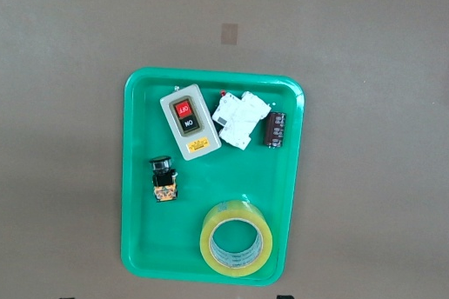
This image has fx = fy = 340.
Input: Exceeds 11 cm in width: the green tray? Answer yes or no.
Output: Yes.
